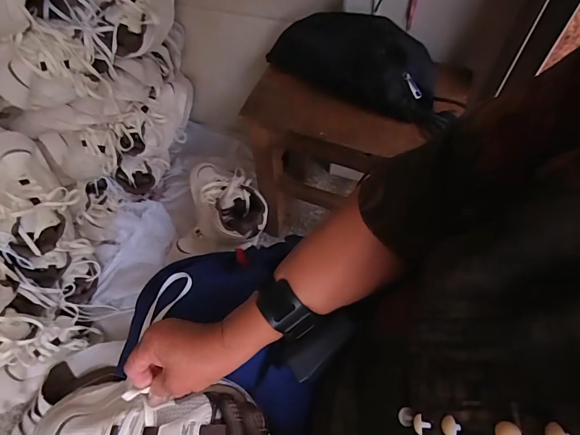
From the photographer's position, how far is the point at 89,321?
836 mm

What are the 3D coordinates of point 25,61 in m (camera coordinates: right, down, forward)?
(-0.434, -0.256, 0.606)

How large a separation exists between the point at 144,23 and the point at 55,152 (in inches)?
11.68

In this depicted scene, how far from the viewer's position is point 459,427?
0.203 m

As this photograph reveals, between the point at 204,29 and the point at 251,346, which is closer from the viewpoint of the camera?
the point at 251,346

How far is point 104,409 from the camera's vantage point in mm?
398

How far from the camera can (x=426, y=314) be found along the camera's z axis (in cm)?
23.8

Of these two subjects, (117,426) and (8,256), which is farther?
(8,256)

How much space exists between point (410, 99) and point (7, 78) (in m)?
0.624

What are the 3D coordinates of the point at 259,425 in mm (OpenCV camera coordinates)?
(-32, 210, 384)

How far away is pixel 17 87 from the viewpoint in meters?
0.593

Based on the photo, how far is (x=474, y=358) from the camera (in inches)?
8.31

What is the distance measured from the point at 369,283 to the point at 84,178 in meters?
0.708

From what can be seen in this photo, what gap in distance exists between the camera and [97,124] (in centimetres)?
78.7

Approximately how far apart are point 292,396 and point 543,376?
0.248m

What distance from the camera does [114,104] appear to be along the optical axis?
0.773m

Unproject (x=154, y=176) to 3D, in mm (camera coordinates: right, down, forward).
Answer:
(-347, -104, 959)

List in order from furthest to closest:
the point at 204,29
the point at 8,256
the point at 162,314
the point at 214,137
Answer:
the point at 214,137, the point at 204,29, the point at 8,256, the point at 162,314

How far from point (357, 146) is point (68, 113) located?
22.74 inches

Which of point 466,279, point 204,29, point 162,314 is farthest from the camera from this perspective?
point 204,29

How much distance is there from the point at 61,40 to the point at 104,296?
0.538 metres

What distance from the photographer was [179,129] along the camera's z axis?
92.1 centimetres

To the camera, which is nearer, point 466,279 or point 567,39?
point 466,279
